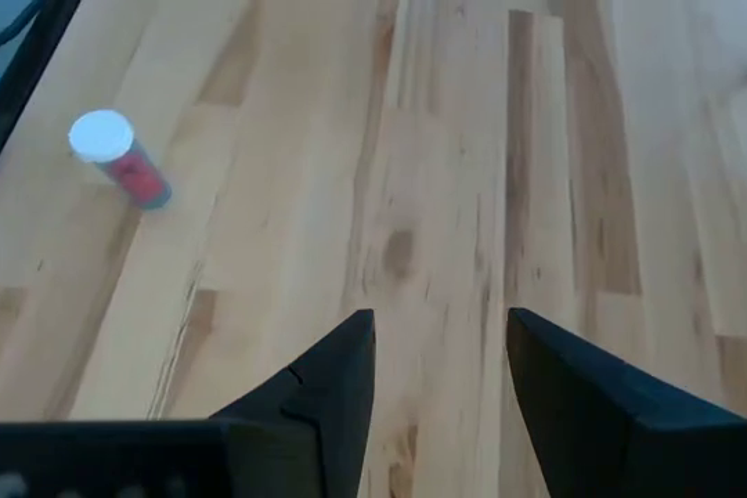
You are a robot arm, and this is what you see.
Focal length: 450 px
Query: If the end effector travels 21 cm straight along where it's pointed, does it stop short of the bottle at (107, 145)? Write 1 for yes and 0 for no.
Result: 0
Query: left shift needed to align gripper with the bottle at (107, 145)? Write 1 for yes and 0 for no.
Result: 1
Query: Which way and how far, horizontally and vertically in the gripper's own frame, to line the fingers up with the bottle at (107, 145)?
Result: 15.4 cm left, then 2.8 cm up
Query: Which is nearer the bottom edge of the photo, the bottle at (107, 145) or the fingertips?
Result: the fingertips
